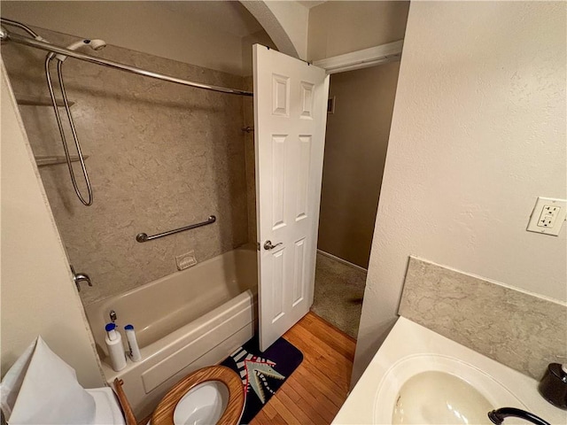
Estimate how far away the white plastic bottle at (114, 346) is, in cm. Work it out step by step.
Edge pixels: (109, 322), (121, 370)
Physical size: about 24.0 cm
Size in the image = sqrt((121 - 109)^2 + (370 - 322)^2) = 49 px
Focal length: about 220 px
Depth = focal length * physical size / size in the image = 220 * 24.0 / 49 = 107.8 cm
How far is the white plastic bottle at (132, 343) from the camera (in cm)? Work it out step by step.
Edge pixels: (127, 324), (136, 362)
Physical size: about 19.7 cm
Size in the image = sqrt((136 - 127)^2 + (362 - 324)^2) = 39 px
Depth = focal length * physical size / size in the image = 220 * 19.7 / 39 = 111.1 cm
